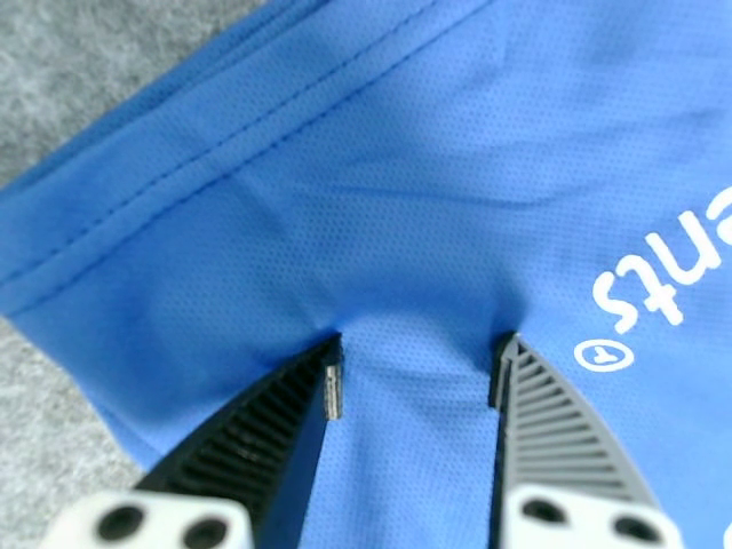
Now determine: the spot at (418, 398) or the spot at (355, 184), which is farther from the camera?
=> The spot at (418, 398).
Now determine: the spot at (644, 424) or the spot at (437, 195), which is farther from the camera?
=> The spot at (644, 424).
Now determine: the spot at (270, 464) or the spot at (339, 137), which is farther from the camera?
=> The spot at (339, 137).
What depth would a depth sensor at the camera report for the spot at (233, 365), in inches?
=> About 5.2 inches.
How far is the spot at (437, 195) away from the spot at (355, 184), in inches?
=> About 0.8 inches.
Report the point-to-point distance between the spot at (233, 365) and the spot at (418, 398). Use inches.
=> About 2.0 inches.
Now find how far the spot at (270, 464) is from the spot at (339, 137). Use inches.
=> About 2.8 inches.
